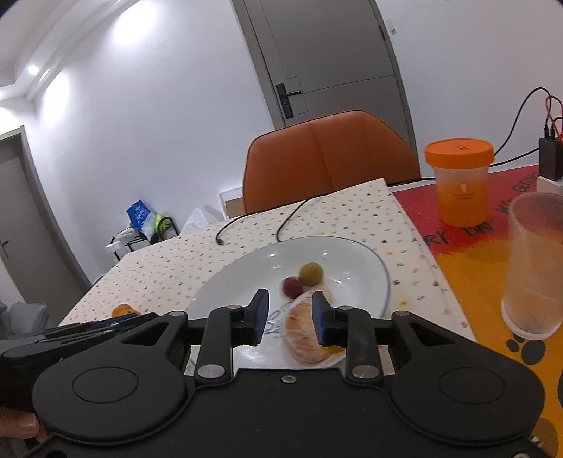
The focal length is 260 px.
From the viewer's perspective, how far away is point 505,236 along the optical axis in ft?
0.84

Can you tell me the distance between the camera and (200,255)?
47.5cm

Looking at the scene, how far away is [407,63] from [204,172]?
1.55 metres

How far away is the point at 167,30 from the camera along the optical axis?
1.32m

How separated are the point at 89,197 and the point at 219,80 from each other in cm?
170.1

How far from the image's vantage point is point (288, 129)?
710 mm

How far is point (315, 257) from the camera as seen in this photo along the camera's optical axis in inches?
12.25

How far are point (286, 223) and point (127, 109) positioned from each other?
6.387 ft

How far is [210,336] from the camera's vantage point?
0.07 metres

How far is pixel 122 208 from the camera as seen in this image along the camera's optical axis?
6.588 ft

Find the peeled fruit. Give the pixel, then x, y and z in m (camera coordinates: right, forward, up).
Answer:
(304,334), at (0.012, 0.211, -0.086)

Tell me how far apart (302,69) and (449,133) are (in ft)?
3.19

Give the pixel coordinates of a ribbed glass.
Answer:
[535, 267]

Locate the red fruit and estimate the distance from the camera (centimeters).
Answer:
(291, 287), 28.3 centimeters

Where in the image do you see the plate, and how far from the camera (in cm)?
[383, 278], 22.0 cm

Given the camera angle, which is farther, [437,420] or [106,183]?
[106,183]

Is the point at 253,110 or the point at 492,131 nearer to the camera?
the point at 492,131

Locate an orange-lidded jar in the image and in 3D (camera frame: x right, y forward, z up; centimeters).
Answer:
[459, 179], at (21.5, 27.6, 6.7)

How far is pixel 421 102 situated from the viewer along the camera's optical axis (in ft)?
4.08

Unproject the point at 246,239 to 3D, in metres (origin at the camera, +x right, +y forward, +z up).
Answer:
(-0.078, 0.478, -0.012)

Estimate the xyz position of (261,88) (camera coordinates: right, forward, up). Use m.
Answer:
(-0.182, 1.514, 0.930)
